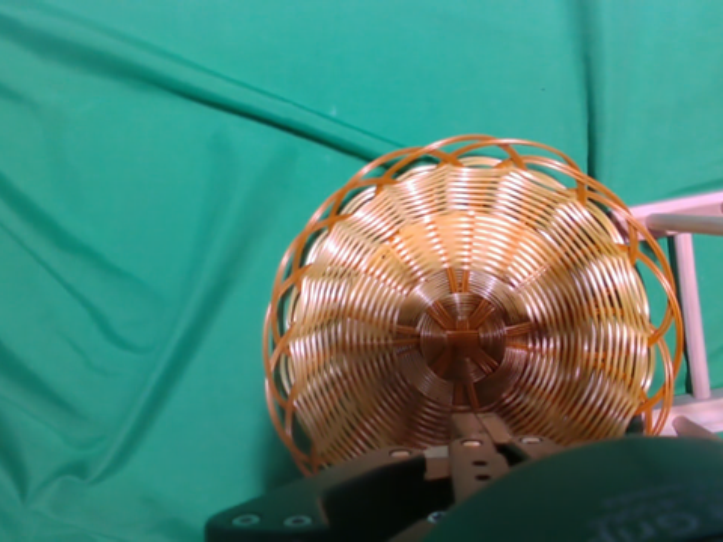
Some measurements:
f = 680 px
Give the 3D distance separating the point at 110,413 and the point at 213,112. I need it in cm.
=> ~17.5cm
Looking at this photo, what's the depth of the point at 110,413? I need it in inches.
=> ~14.9in
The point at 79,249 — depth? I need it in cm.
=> ~36.8cm
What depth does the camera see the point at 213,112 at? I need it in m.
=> ~0.365m
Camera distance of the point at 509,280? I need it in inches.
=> ~14.9in
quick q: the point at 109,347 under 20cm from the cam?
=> No
